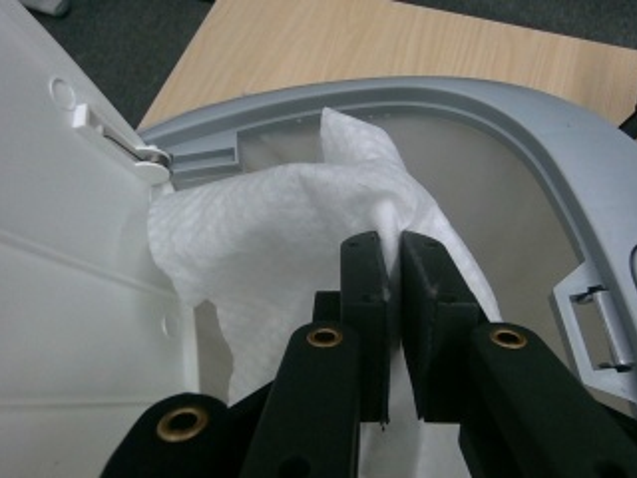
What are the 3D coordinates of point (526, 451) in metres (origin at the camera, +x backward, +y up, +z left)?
(-0.050, -0.026, -0.025)

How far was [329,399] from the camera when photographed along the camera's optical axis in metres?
0.057

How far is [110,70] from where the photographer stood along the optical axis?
4.798 feet

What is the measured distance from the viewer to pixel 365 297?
0.256 feet

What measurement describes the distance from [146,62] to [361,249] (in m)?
1.580

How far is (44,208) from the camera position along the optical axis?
109 millimetres

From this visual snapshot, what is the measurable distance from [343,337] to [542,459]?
3.2 cm

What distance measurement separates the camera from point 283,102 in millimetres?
149

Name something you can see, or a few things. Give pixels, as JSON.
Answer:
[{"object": "white crinkly paper towel", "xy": [277, 224]}]

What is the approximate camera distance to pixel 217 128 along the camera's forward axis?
0.494ft

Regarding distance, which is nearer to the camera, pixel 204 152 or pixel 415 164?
pixel 204 152

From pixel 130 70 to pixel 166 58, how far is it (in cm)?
12.2

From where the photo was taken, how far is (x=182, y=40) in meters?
1.461

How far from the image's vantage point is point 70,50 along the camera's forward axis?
152.3 cm

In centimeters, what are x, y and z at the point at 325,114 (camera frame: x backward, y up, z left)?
(-14.8, 4.3, -0.3)

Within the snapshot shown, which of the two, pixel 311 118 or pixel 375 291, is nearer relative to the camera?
pixel 375 291

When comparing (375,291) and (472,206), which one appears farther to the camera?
(472,206)

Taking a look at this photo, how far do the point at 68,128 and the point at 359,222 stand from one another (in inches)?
3.21
